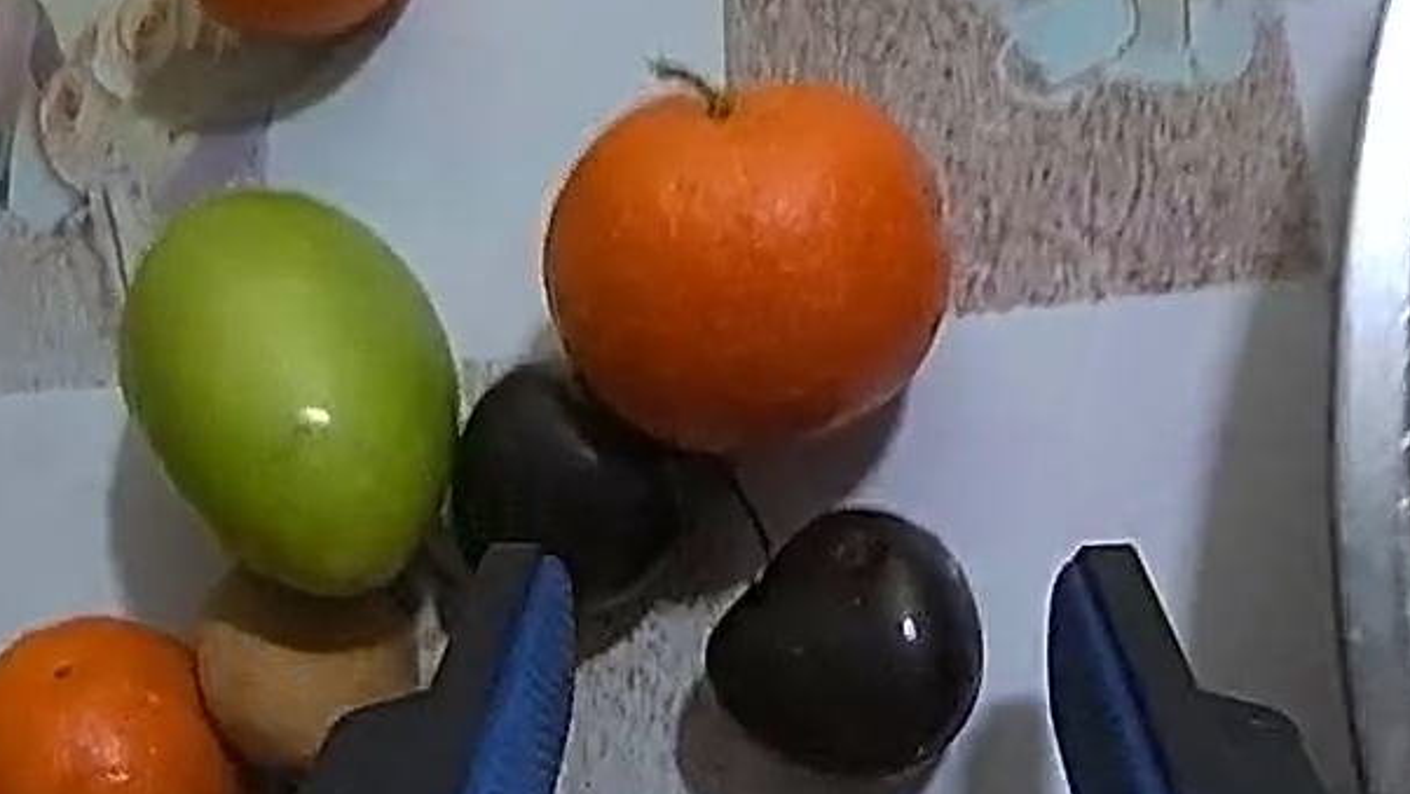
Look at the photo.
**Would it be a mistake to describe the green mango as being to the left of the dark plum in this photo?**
no

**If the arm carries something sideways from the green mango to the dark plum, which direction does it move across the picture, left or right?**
right

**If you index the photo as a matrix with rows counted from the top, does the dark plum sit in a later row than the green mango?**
yes

